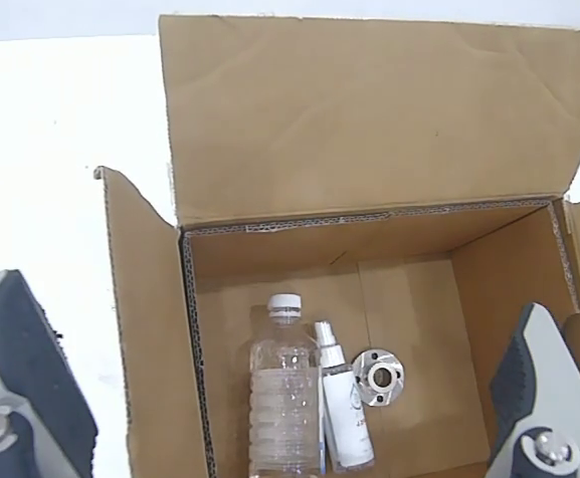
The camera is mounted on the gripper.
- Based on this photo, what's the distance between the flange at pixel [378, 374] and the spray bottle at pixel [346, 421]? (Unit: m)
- 0.068 meters
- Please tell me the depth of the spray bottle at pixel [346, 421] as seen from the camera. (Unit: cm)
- 42.2 centimeters
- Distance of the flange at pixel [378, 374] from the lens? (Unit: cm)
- 47.0 centimeters
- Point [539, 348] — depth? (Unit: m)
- 0.104 meters
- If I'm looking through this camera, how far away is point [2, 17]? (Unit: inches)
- 44.2 inches
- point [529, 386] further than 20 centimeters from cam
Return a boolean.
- false
